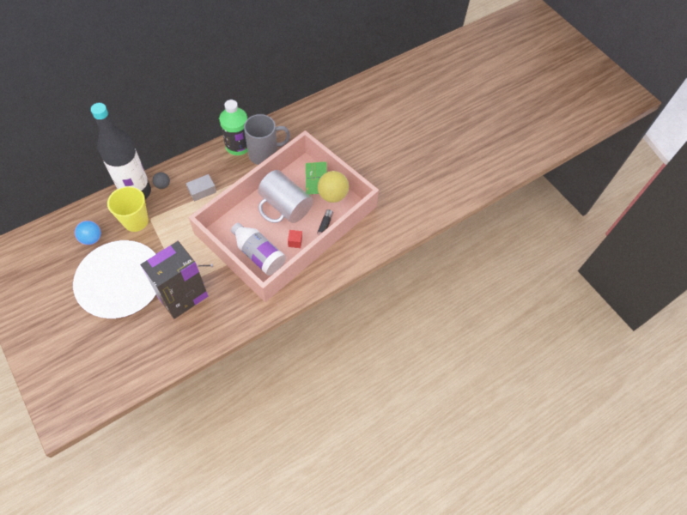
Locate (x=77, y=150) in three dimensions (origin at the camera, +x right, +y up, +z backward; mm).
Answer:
(-777, 313, -1746)

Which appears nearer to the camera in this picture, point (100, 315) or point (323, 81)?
point (100, 315)

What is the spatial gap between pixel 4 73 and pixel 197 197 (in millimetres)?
538

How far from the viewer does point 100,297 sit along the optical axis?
1.372 metres

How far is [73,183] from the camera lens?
6.021 ft

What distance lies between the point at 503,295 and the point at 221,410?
1.027 metres

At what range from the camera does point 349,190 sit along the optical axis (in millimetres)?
1544

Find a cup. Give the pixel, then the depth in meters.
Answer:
(128, 205), 1.462 meters

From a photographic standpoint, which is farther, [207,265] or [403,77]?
[403,77]

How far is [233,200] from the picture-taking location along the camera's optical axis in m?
1.481

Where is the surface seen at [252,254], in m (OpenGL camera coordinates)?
(-0.212, 0.007, -1.383)

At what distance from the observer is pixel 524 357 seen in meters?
1.985

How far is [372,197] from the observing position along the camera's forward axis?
146.0 centimetres

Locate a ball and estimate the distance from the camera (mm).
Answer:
(161, 180), 1492 mm

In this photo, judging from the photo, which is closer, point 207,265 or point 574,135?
point 207,265

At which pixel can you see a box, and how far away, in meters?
(175,279), 1.235 meters

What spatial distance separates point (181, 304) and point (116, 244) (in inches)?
9.79

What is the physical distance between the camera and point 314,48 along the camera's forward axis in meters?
1.982

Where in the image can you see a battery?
[325, 221]

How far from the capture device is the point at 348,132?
1.640m

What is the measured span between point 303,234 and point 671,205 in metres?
1.025
